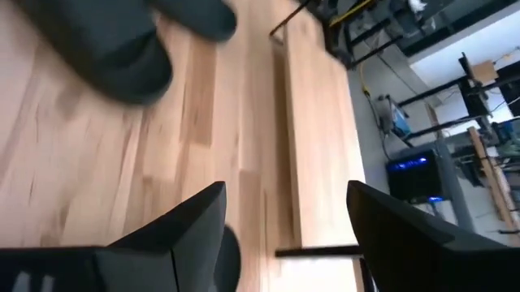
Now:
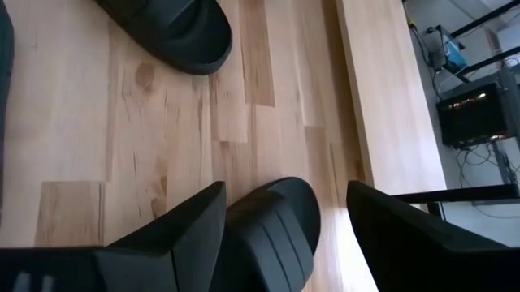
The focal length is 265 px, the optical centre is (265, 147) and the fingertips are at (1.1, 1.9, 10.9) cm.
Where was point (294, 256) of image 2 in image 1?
out of view
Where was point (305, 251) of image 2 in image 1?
out of view
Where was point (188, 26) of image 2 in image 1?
[129, 60]
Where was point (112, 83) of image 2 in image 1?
[26, 101]
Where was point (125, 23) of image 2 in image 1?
[56, 44]
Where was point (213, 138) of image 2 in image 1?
[135, 171]
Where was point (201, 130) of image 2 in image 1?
[122, 162]
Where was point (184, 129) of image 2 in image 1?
[103, 159]
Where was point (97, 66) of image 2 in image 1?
[14, 81]
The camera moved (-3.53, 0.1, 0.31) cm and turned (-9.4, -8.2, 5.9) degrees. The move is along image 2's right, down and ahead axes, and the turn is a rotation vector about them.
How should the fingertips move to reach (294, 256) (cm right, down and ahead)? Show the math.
Same point in image 1: out of view, so can't triangulate
Estimated depth ≈ 22.5 cm
Right of the camera = (x - centre x) * depth / focal length = (294 - 265) * 22.5 / 265 = 2.5 cm
Down from the camera = (y - centre y) * depth / focal length = (256 - 147) * 22.5 / 265 = 9.3 cm
Offset = (right, down, depth) - fingertips = (2.5, 9.3, 22.5) - (1.1, 1.9, 10.9) = (1.4, 7.4, 11.6) cm
If I closed now, would that point be between the fingertips? no
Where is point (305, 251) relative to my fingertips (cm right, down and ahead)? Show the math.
Same point in image 1: out of view, so can't triangulate
Estimated depth ≈ 23.9 cm
Right of the camera = (x - centre x) * depth / focal length = (305 - 265) * 23.9 / 265 = 3.6 cm
Down from the camera = (y - centre y) * depth / focal length = (251 - 147) * 23.9 / 265 = 9.4 cm
Offset = (right, down, depth) - fingertips = (3.6, 9.4, 23.9) - (1.1, 1.9, 10.9) = (2.5, 7.5, 13.0) cm
If I closed now, would that point be between the fingertips? no
